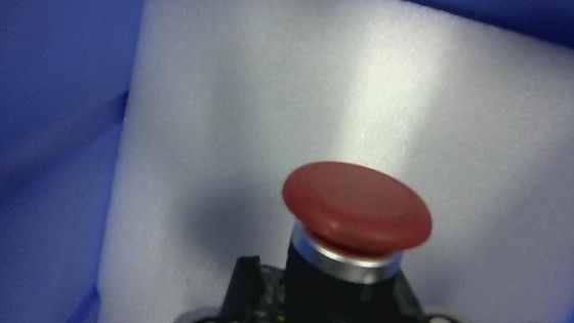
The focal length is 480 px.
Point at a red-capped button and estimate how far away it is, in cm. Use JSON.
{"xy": [354, 207], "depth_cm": 12.7}
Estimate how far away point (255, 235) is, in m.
0.18
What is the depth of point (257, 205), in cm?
17.3
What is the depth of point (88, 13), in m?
0.12
